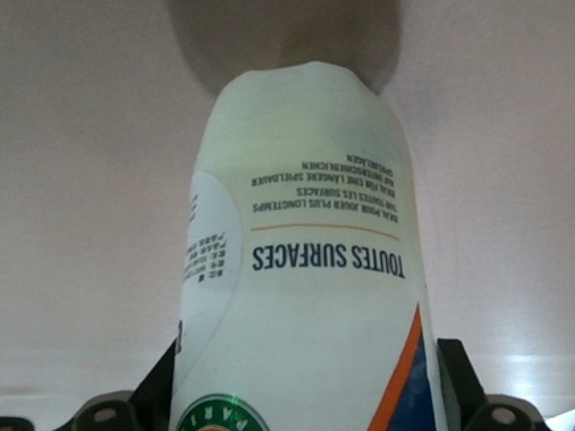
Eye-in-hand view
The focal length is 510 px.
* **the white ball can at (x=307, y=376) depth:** 10.9 centimetres
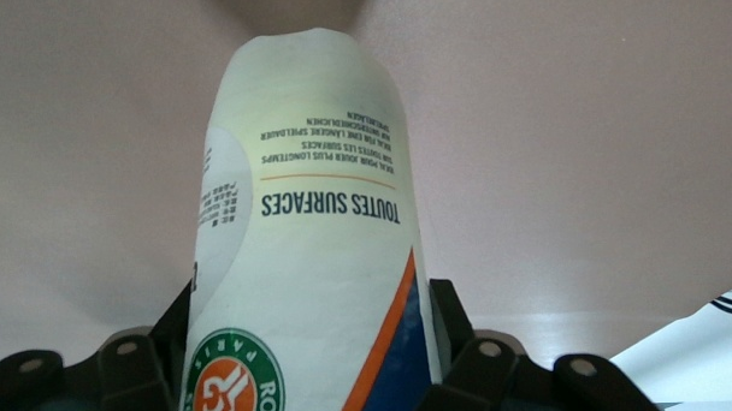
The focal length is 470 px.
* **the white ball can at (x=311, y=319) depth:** 10.7 centimetres
